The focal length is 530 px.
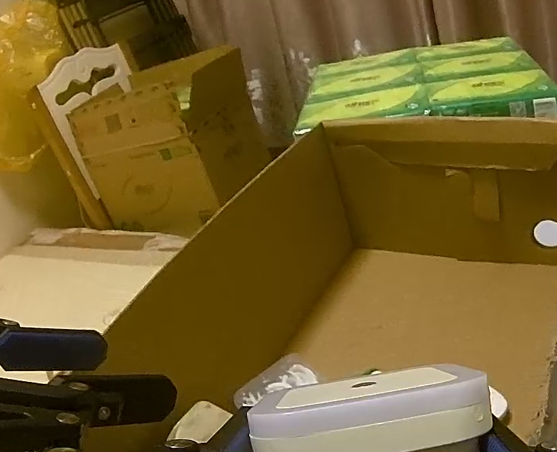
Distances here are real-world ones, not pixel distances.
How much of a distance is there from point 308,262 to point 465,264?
13.1 centimetres

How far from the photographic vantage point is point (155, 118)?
3.816ft

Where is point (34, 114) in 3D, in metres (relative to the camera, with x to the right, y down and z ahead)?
(-0.684, -0.322, 1.361)

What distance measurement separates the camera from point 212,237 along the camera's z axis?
33.6 centimetres

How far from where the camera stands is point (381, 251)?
472 mm

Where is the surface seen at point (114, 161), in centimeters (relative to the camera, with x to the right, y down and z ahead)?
(-41.3, -16.5, 129.5)

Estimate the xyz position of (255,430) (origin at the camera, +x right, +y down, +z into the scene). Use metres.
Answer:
(-0.006, 0.044, 0.110)

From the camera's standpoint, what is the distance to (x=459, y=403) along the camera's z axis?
4.13 inches

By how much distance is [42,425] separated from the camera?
0.129m

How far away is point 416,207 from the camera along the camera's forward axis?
0.428 meters

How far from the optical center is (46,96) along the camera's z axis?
1.309 m

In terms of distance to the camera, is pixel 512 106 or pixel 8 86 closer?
pixel 512 106

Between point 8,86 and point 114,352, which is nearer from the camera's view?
point 114,352

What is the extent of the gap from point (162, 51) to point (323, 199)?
1630mm

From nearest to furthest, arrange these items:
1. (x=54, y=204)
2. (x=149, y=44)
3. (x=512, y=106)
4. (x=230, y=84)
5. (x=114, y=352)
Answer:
(x=114, y=352) < (x=512, y=106) < (x=230, y=84) < (x=54, y=204) < (x=149, y=44)

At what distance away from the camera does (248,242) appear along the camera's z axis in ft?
1.206

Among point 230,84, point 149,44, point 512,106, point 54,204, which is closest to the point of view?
point 512,106

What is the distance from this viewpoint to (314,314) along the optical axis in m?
0.430

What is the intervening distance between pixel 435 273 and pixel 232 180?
2.905ft

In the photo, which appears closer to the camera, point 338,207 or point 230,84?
point 338,207

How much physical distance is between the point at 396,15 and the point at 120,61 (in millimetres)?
823

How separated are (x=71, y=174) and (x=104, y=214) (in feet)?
0.473

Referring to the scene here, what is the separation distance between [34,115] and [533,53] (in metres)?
1.371
